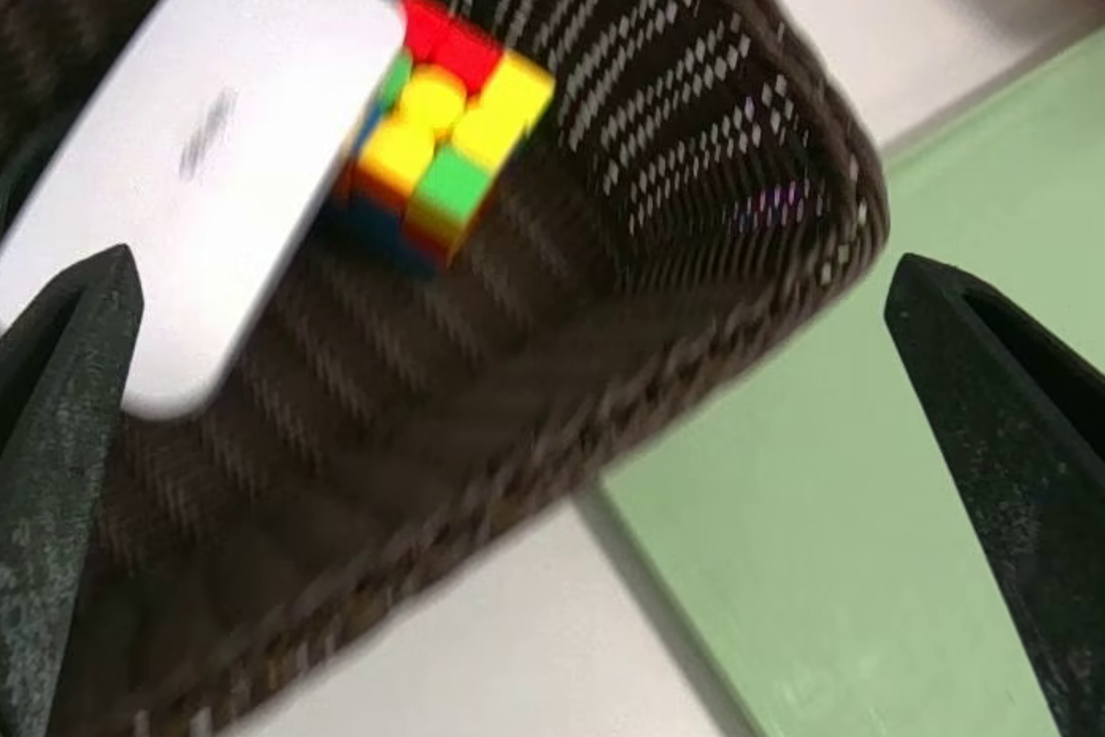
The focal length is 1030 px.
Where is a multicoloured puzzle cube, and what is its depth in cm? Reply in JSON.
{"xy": [465, 92], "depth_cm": 30.7}
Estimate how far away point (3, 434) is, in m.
0.090
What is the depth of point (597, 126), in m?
0.356
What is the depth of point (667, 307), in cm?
30.4
